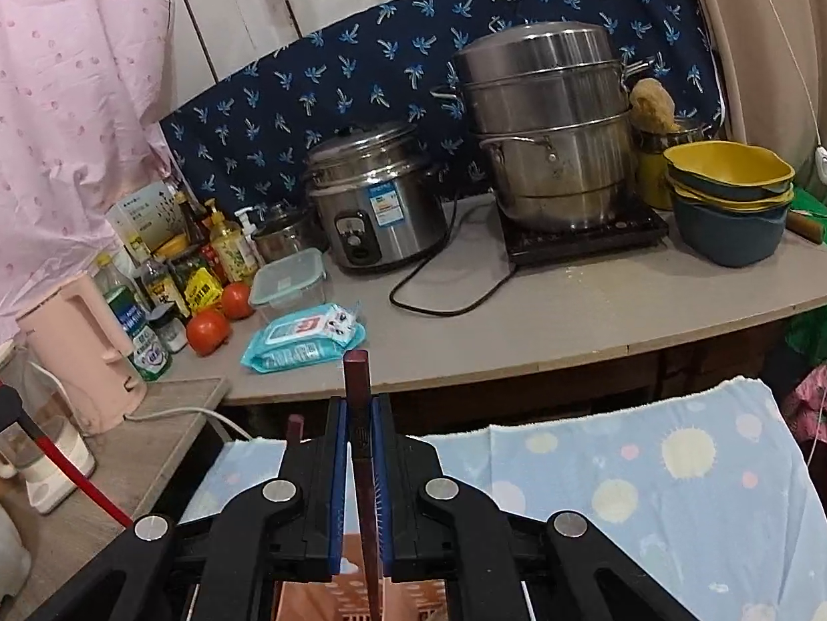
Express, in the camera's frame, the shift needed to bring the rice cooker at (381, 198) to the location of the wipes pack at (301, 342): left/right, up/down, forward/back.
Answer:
left 12.3 cm, down 24.1 cm, back 10.9 cm
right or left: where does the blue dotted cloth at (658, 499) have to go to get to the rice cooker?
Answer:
left
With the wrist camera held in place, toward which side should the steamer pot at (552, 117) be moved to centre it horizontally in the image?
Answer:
left
